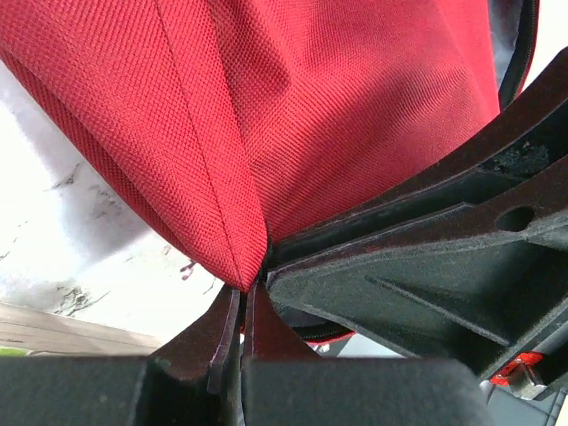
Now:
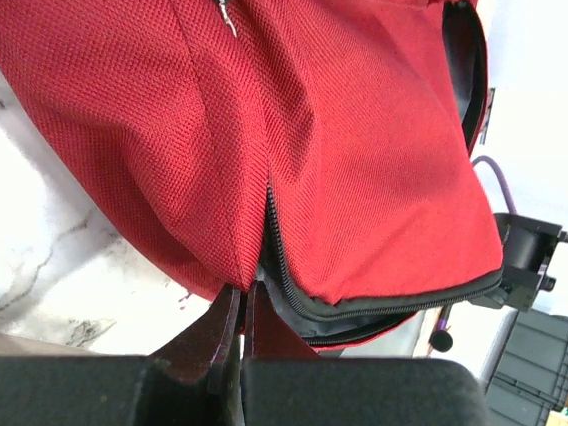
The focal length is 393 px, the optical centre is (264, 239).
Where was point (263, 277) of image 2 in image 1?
moved
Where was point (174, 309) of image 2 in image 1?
[176, 279]
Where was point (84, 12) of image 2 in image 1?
out of view
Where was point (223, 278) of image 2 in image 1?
moved
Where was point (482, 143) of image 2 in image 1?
hidden
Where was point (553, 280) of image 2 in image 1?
out of view
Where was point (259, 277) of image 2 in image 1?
moved
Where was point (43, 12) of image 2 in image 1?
out of view
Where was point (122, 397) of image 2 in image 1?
on the gripper
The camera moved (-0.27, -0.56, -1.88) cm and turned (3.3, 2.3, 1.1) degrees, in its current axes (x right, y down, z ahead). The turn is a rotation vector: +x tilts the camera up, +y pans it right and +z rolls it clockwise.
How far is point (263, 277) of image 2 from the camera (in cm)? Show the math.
Match in image 1: it moved, so can't triangulate
Depth ≈ 14.3 cm
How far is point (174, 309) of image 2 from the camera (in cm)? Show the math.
Match in image 1: (176, 279)
Lens distortion: small
Without the rotation = (176, 279) rotated by (-3.3, -2.3, -1.1) degrees = (160, 304)
Disparity in x = 160 - 174 = -14 px
Pixels from centre = 160 - 264 = -104 px
Depth = (focal length · move right - pixels from centre · move ahead) / disparity = (393 · (-0.27) - (-104) · (-1.88)) / (-14) = (-106.11 - 195.52) / (-14) = -301.63 / (-14) = 21.5 cm
